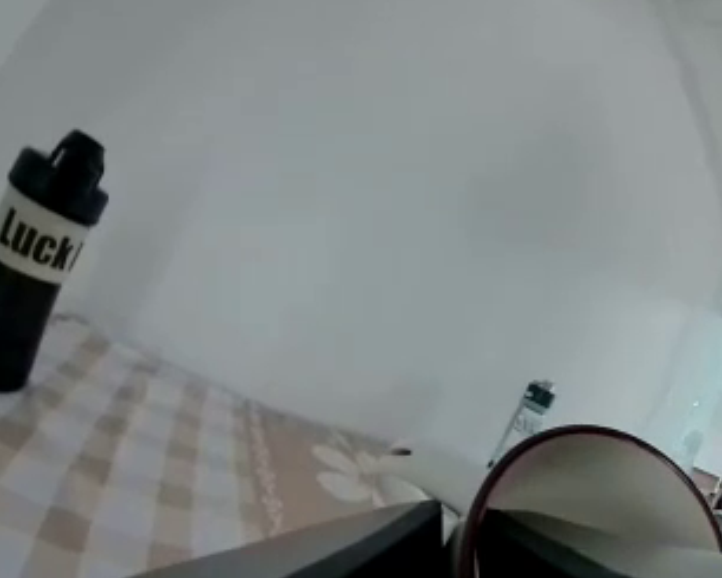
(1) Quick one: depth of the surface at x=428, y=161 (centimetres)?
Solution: about 61.2 centimetres
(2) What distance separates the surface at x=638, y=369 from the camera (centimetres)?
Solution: about 94.5 centimetres
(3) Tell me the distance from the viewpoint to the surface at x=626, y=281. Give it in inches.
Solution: about 33.8 inches
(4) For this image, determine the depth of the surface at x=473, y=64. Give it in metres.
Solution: about 0.612 metres
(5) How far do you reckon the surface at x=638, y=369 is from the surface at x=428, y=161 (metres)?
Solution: about 1.017 metres
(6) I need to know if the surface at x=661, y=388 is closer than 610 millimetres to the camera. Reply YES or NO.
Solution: NO
